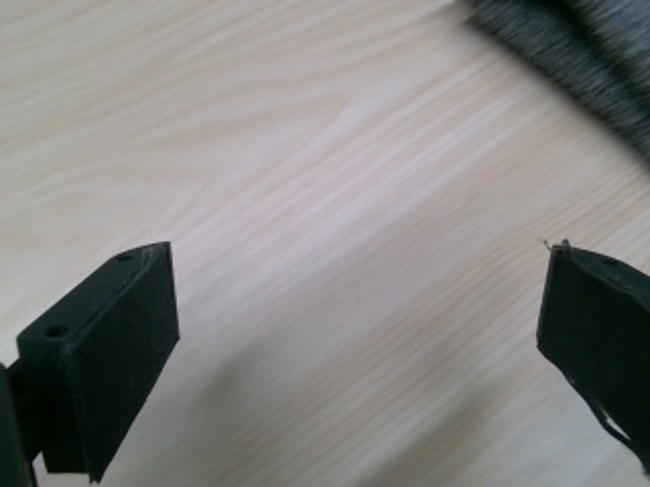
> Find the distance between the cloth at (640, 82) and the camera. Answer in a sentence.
Along the camera's viewing axis, the cloth at (640, 82) is 15.6 centimetres out.
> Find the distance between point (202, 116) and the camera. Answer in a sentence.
Along the camera's viewing axis, point (202, 116) is 15.8 centimetres out.
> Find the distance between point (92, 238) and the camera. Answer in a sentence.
Along the camera's viewing axis, point (92, 238) is 13.4 centimetres out.
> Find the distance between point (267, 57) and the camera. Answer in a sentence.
Along the camera's viewing axis, point (267, 57) is 17.4 centimetres out.
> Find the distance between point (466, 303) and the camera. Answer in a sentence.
Along the camera's viewing axis, point (466, 303) is 12.5 centimetres out.
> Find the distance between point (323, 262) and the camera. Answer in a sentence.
Along the camera's viewing axis, point (323, 262) is 13.1 centimetres out.
